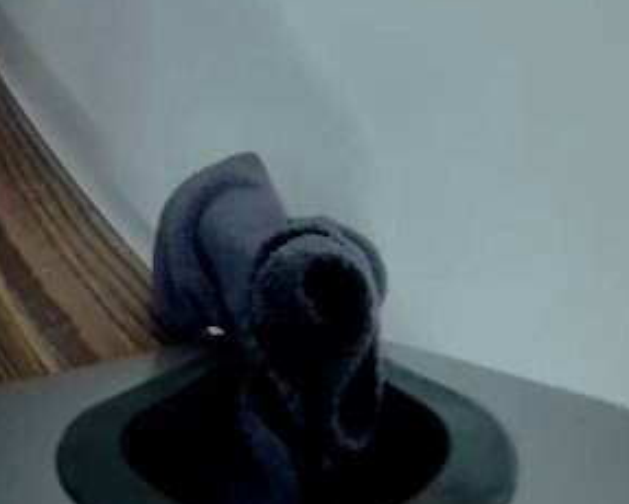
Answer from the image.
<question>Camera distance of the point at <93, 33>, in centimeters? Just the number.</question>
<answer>13.5</answer>
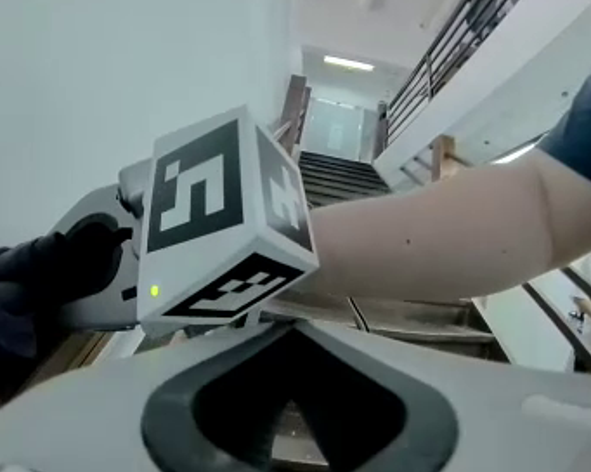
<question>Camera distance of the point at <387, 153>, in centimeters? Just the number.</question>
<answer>315.0</answer>
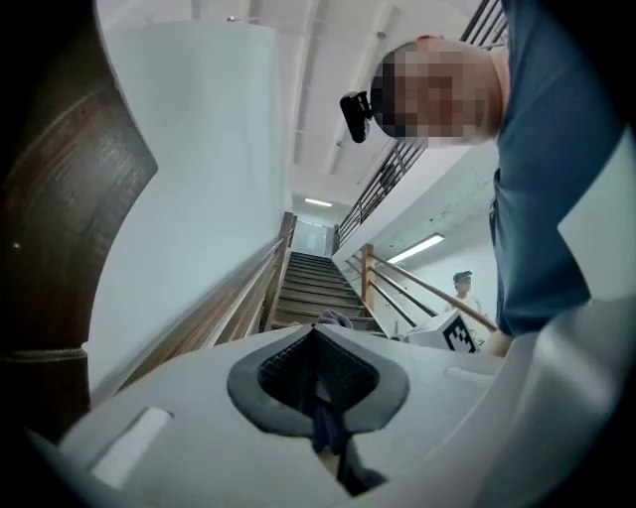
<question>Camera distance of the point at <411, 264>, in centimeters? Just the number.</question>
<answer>273.2</answer>
